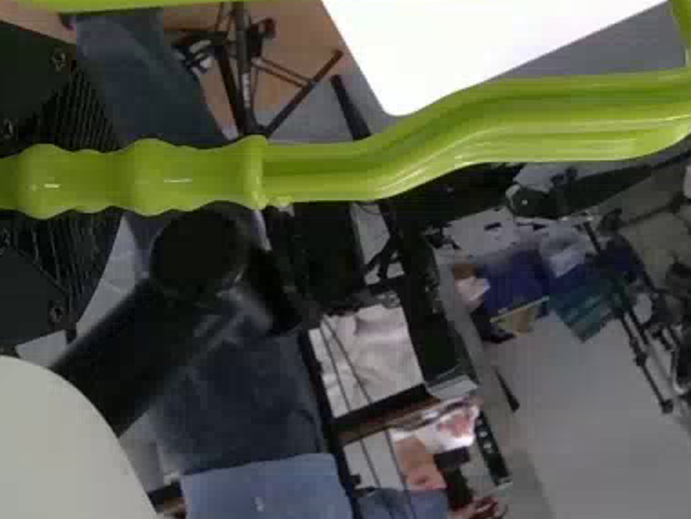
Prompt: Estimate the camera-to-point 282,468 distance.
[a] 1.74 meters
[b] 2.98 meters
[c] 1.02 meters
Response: [c]

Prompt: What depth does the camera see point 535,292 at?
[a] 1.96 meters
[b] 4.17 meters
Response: [b]

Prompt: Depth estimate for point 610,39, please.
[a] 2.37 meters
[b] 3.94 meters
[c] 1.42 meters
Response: [a]

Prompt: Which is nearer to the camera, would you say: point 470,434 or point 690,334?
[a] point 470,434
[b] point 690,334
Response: [a]

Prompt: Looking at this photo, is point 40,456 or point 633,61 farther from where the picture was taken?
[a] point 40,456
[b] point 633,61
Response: [b]

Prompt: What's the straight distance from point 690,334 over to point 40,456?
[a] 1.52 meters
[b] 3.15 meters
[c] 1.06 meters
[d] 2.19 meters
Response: [b]

